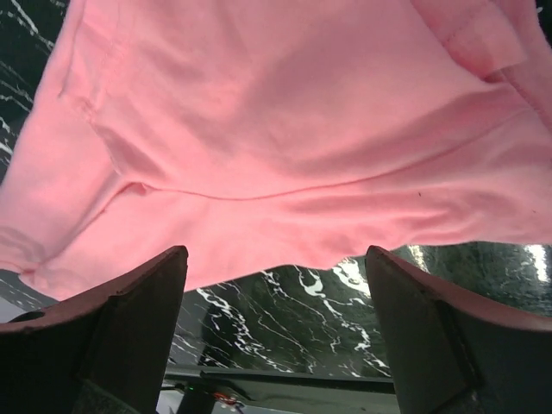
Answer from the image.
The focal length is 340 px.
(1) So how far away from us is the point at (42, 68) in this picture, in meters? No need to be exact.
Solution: 0.20m.
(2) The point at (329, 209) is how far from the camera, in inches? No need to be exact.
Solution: 8in.
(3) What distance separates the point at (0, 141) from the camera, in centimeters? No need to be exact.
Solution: 27cm.
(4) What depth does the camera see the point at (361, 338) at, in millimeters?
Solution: 329mm.
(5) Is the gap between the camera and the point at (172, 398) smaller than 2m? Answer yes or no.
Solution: Yes.
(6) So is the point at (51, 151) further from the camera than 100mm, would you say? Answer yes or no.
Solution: Yes.
